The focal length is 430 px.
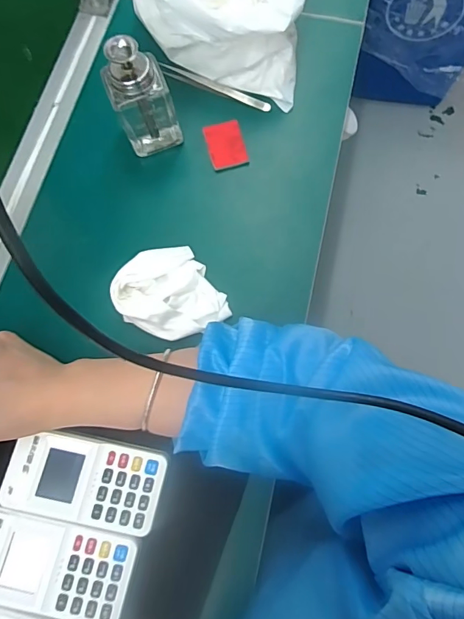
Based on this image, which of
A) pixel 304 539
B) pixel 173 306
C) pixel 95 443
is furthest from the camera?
pixel 173 306

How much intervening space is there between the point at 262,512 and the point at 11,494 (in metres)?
0.196

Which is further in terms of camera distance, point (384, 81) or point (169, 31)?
point (384, 81)

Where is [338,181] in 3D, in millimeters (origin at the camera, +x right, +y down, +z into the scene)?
(326, -389, 1245)

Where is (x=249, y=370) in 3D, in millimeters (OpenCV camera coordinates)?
(15, 45, 325)

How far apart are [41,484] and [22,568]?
0.057 metres

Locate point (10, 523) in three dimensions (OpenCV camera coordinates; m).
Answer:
(-0.165, 0.158, 0.348)

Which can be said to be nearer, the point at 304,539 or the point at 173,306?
the point at 304,539

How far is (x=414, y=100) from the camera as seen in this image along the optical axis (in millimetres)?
1272

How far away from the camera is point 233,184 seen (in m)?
0.445

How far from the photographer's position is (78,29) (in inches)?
19.54

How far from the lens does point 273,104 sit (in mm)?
455

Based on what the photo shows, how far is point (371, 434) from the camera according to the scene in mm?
264

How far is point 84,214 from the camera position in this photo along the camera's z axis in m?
0.435

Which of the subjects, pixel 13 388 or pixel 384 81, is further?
pixel 384 81

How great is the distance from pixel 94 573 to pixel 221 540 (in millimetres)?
96

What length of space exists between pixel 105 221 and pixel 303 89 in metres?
0.263

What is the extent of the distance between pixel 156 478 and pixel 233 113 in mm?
369

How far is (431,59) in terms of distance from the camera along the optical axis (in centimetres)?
99.0

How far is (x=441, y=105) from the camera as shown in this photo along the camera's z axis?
49.31 inches

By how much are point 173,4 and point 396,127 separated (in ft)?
3.588

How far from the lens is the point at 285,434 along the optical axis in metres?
0.307

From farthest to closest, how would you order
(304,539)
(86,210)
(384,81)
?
(384,81)
(86,210)
(304,539)
